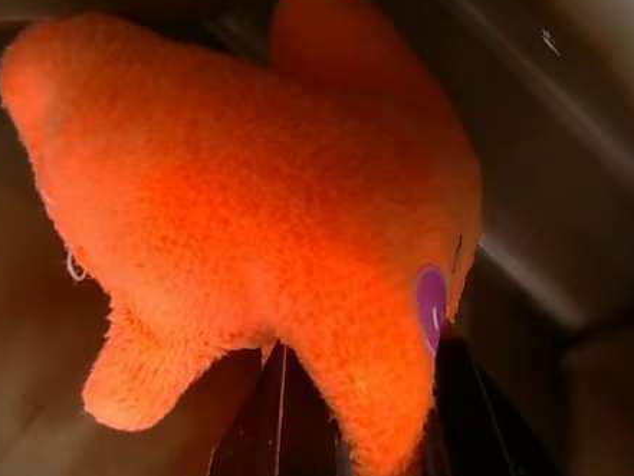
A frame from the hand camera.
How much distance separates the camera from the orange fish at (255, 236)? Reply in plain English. About 7.1 centimeters.
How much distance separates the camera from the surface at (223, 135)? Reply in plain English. About 7.7 centimeters.
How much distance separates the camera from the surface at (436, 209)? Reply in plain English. About 7.6 centimeters.
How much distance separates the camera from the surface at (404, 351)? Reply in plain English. About 6.3 centimeters.
